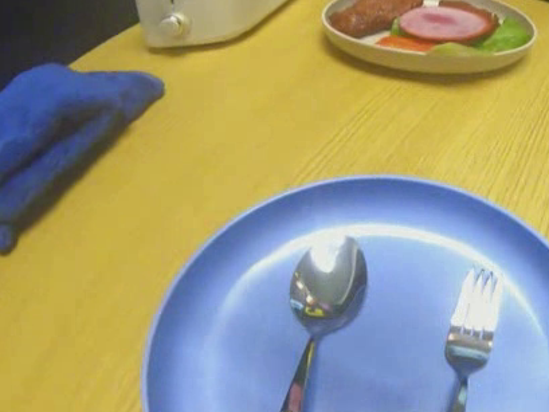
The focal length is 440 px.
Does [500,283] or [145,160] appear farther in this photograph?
[145,160]

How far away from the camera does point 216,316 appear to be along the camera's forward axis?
0.672ft

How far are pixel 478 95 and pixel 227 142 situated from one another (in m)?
0.195

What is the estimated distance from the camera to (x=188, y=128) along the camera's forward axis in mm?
342

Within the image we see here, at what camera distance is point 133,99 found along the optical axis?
35.7cm

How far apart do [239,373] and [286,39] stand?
369 mm

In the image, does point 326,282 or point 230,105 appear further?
point 230,105

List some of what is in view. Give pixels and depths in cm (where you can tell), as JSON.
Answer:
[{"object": "spoon", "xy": [308, 363], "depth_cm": 18.0}, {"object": "blue plate", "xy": [226, 363], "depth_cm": 19.0}, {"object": "folded blue cloth", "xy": [26, 149]}]

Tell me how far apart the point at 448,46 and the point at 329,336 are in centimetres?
27.4

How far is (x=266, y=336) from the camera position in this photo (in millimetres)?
197

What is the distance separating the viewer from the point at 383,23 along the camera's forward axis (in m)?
0.390

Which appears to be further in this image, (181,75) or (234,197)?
(181,75)

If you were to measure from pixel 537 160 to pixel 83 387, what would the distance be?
32.0cm

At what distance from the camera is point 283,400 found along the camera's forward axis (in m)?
0.166

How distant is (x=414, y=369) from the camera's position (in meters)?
0.171

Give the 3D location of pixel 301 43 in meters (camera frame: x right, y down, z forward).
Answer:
(0.011, -0.185, 0.415)

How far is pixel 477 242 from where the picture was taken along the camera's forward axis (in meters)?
0.205

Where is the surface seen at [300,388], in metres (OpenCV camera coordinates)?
(0.007, 0.085, 0.168)
